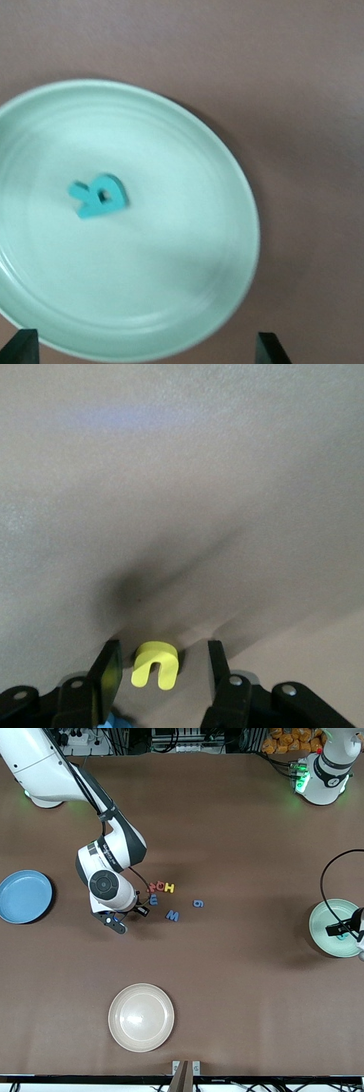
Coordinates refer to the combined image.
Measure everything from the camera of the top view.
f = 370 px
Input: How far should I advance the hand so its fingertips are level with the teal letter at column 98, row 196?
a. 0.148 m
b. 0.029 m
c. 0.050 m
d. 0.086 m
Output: d
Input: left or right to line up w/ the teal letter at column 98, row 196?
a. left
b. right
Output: a
